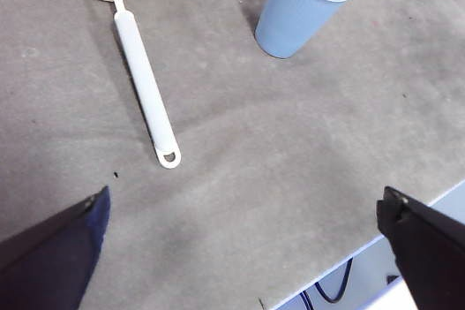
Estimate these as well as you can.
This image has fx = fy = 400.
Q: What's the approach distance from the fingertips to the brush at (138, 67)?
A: 24.8cm
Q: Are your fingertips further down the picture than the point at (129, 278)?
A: no
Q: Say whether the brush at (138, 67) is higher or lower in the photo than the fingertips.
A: higher
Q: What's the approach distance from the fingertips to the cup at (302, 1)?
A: 30.3cm
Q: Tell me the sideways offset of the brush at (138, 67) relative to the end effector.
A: 9.9cm left
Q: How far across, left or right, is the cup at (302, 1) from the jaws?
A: 5.6cm right
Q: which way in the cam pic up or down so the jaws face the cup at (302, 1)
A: up
